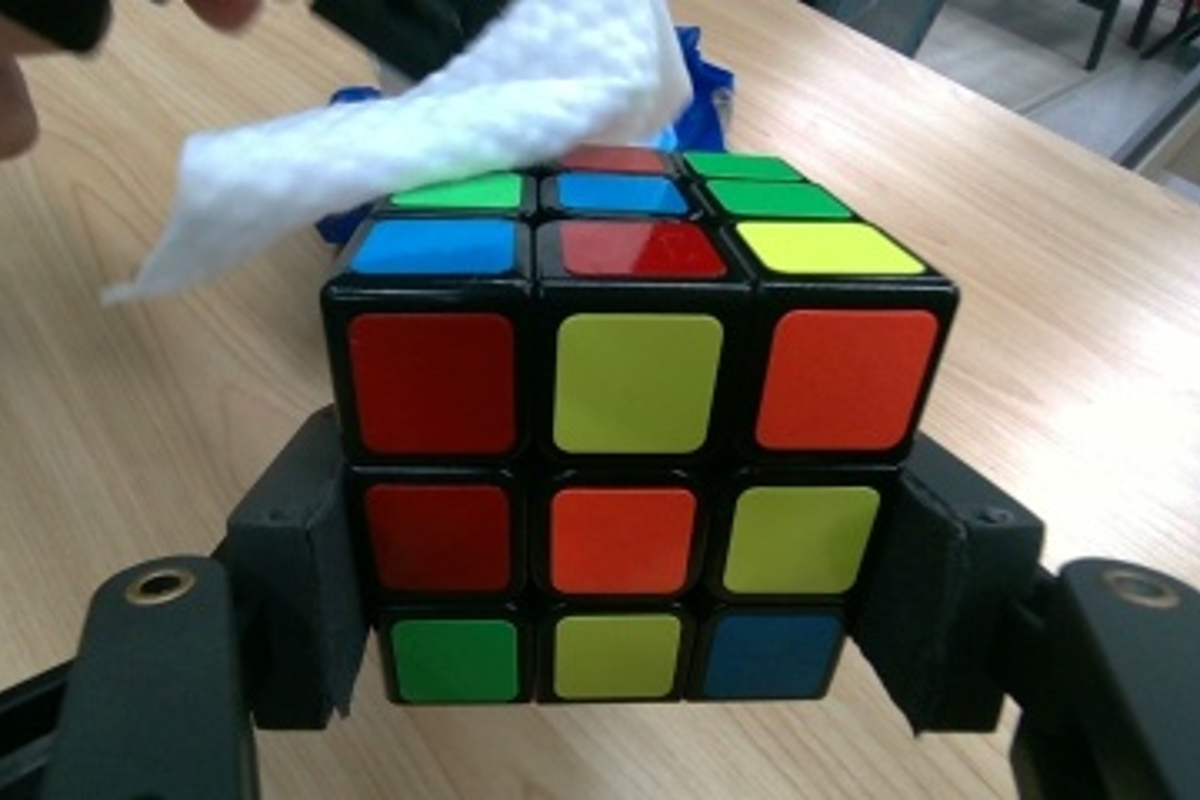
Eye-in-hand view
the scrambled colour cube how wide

58mm

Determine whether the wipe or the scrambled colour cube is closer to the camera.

the scrambled colour cube

